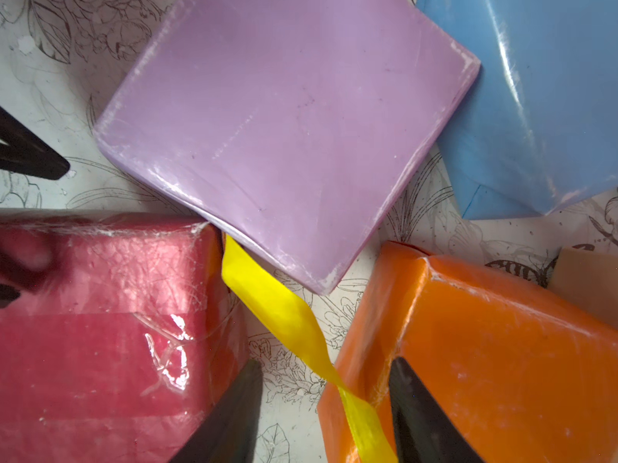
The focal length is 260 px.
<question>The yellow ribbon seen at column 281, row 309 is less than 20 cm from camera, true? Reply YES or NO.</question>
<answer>YES</answer>
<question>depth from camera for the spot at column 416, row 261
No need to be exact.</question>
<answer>about 13 cm</answer>
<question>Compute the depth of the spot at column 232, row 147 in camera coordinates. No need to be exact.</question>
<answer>about 12 cm</answer>
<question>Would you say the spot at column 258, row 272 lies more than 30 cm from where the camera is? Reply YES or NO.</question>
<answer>NO</answer>
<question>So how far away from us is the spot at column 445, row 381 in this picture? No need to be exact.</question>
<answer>about 13 cm</answer>
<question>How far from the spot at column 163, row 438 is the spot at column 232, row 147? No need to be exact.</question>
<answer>about 13 cm</answer>
